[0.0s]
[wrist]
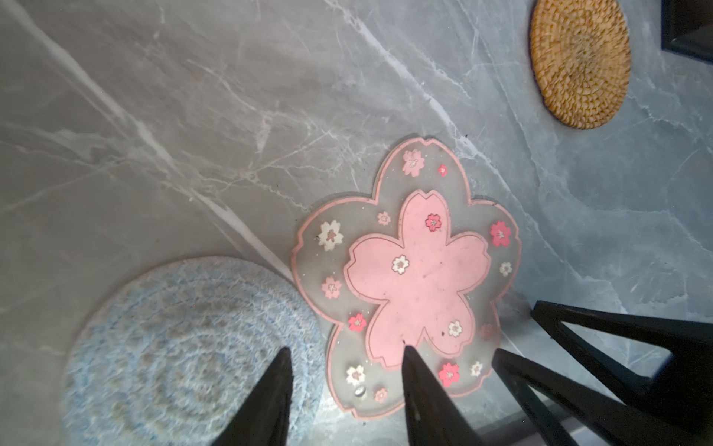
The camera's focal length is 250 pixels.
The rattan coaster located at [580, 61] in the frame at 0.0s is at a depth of 184 mm.
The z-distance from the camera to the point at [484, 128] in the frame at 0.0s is 165 mm.
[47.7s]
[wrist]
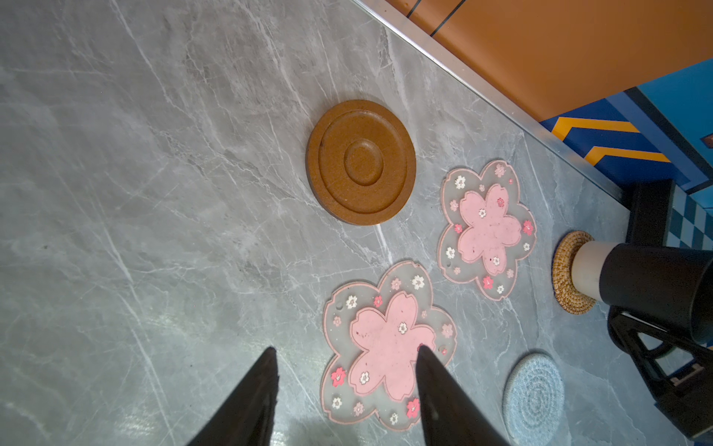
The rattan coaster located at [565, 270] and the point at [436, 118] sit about 264 mm from each other.
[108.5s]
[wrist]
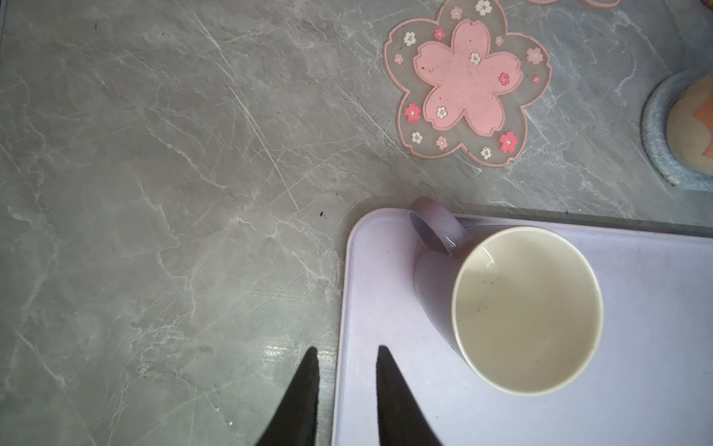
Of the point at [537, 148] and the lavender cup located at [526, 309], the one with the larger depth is the point at [537, 148].
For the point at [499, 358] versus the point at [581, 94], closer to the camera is the point at [499, 358].
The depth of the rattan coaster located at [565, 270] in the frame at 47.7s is 334 mm.
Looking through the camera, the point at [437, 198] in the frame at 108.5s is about 228 mm away.
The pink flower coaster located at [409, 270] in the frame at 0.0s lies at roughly 150 mm from the camera.
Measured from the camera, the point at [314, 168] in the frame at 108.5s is 225 mm away.
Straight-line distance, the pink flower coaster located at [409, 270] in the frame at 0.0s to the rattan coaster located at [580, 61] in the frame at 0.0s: 195 mm.
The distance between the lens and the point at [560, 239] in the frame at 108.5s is 138 mm.
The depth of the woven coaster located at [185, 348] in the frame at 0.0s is 113 mm.
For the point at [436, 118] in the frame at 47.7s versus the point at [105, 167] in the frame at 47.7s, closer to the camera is the point at [105, 167] in the frame at 47.7s.
